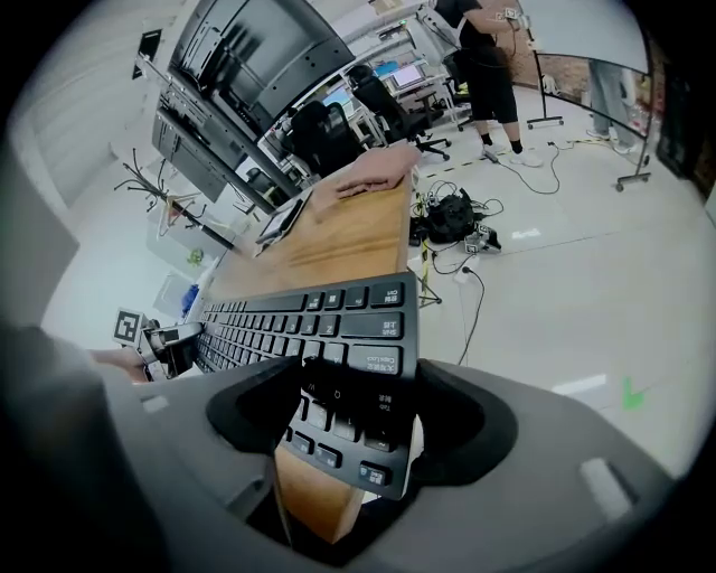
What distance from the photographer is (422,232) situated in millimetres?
1020

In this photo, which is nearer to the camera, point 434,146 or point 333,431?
point 333,431

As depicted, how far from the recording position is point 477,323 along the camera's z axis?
2.189ft

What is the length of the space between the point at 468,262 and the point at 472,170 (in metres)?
0.931

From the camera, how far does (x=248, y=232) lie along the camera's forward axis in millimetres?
697

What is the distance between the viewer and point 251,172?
87.55 inches

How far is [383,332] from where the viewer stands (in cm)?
9.9

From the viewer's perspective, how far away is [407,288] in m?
0.103

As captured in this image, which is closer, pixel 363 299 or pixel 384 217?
pixel 363 299

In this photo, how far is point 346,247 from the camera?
0.204 meters

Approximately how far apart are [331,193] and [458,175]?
1401mm

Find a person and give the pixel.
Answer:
(484, 56)

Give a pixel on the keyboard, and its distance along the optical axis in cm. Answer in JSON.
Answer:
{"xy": [314, 319], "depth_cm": 11.8}

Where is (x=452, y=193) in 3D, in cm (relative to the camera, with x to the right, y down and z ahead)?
(71.1, -66.5, 110.4)

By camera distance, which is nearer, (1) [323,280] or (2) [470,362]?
(1) [323,280]

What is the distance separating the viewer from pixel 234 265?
53.7 cm

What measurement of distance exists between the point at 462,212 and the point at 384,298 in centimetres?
104.4

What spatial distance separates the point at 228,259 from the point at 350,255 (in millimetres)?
813

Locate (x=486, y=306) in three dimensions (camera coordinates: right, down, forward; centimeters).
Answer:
(59.6, 12.2, 67.7)
